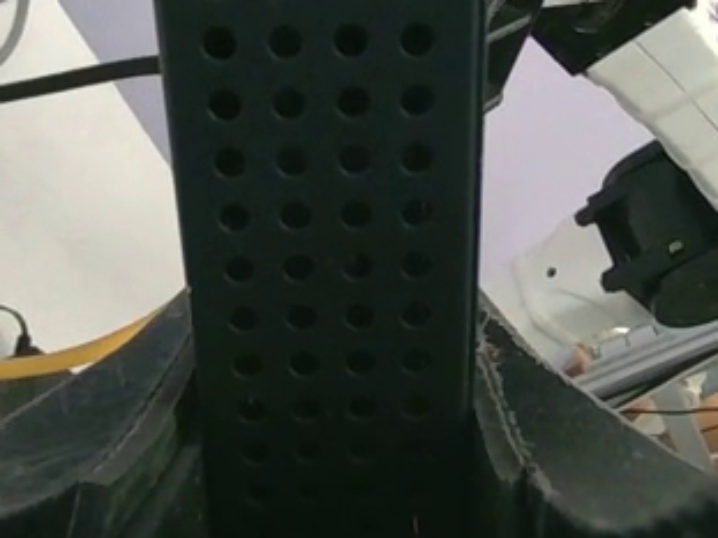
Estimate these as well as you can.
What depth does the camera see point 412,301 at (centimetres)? 8.7 cm
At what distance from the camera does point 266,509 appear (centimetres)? 7.4 cm
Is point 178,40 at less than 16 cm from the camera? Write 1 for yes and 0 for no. 1
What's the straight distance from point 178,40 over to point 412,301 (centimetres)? 3.0 cm
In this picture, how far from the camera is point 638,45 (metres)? 0.385 m
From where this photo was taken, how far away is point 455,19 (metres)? 0.074 m
